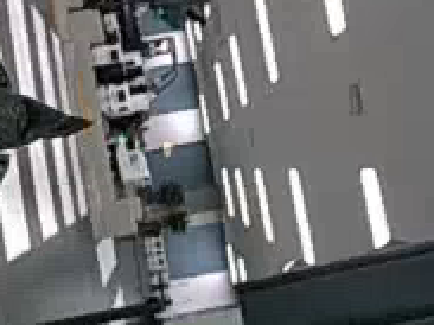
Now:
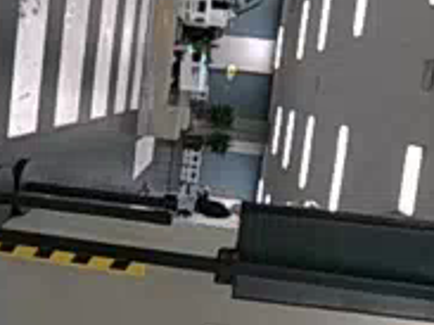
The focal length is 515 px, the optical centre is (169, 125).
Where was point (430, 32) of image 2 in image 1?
[339, 61]
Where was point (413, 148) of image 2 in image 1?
[366, 172]
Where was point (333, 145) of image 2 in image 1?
[287, 191]
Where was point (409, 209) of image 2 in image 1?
[385, 234]
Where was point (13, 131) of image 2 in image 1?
out of view
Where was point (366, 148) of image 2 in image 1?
[321, 184]
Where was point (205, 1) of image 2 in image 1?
[123, 90]
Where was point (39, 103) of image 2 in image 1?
out of view
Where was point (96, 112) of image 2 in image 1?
[47, 232]
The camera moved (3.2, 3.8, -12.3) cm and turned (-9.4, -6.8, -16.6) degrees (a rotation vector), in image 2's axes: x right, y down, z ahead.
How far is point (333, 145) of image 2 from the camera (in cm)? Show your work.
In image 1: (287, 191)
Lens distortion: small
Without the rotation = (287, 191) rotated by (9.4, 6.8, 16.6) degrees = (338, 148)
Parallax in x = 338 - 333 = 5 px, too small to triangulate
Estimated depth: about 688.6 cm
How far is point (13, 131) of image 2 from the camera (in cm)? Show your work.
In image 1: out of view, so can't triangulate
Estimated depth: about 263.3 cm
